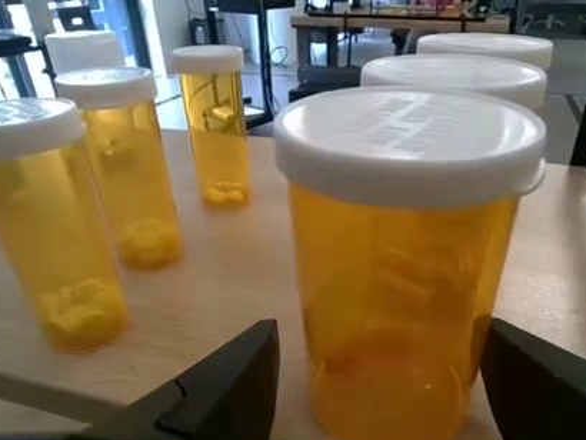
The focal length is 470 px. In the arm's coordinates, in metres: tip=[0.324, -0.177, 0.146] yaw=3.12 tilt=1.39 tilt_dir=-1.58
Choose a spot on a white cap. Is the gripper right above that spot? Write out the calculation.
White cap: pixel (392, 147)
Going straight down, the gripper lands at: (386, 336)
Offset right in the picture ≈ -0.003 m
Offset up in the picture ≈ -0.023 m (as if seen from straight overhead; perspective puts the point's pixel above the landing spot)
Picture right, in the arm's axes = (cos(yaw), sin(yaw)) = (cos(3.12), sin(3.12)) = (-1.000, 0.022)
Picture up, in the arm's axes = (-sin(yaw), cos(yaw)) = (-0.022, -1.000)
Move = offset right * picture right + offset up * picture up = -0.003 * (-1.000, 0.022) + (-0.023) * (-0.022, -1.000) = (0.004, 0.023) m
Goal = tip + move = (0.324, -0.177) + (0.004, 0.023) = (0.328, -0.154) m
Distance to move = sqrt(0.004^2 + 0.023^2) = 0.023 m
Lined up (within 0.02 m)? 0.023 >= 0.02, so no
